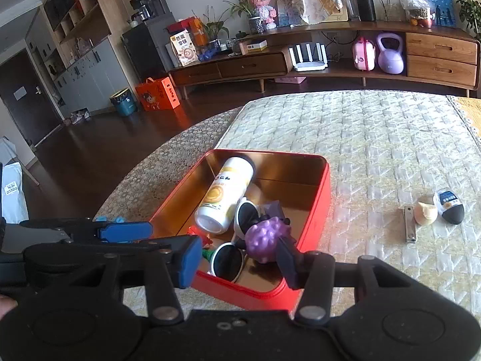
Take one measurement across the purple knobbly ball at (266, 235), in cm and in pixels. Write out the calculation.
Actual span ≈ 4.9 cm
Opposite edges: (253, 258), (278, 217)
Apparent span = √((278 − 253)² + (258 − 217)²) = 48 px
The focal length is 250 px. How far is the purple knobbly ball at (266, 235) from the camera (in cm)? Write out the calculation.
Depth = focal length × actual span / apparent span = 250 × 4.9 / 48 = 25.5 cm
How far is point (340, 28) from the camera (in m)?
1.26
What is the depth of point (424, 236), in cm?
22.4
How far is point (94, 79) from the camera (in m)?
2.78
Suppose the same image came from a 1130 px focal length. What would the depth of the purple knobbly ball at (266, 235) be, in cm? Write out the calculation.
Depth = focal length × actual span / apparent span = 1130 × 4.9 / 48 = 115.4 cm
